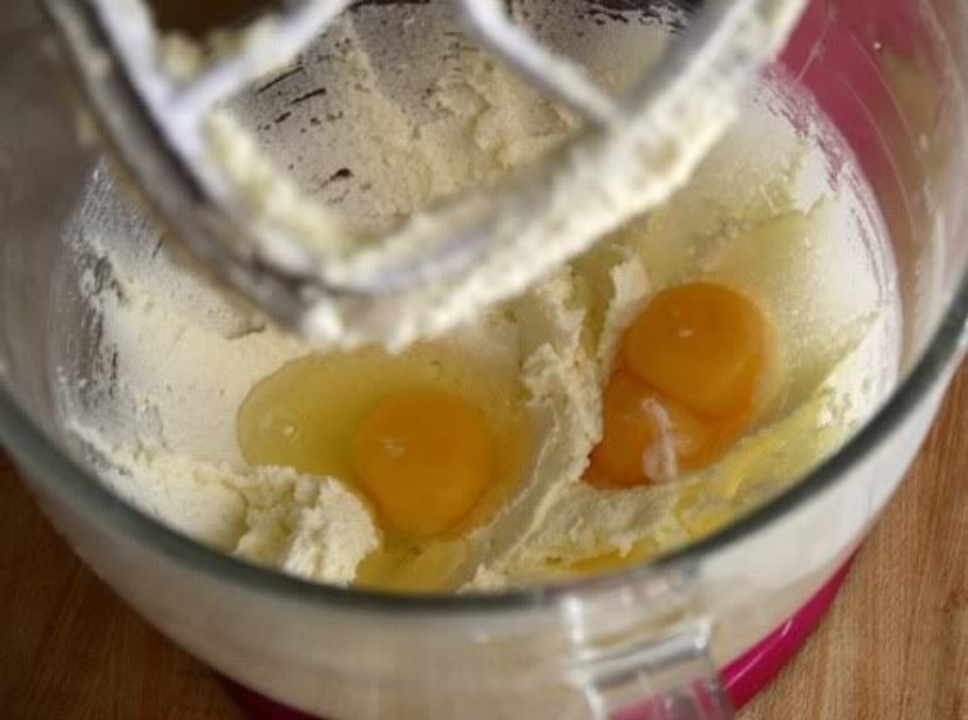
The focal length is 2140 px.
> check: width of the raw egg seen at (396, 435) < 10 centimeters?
yes
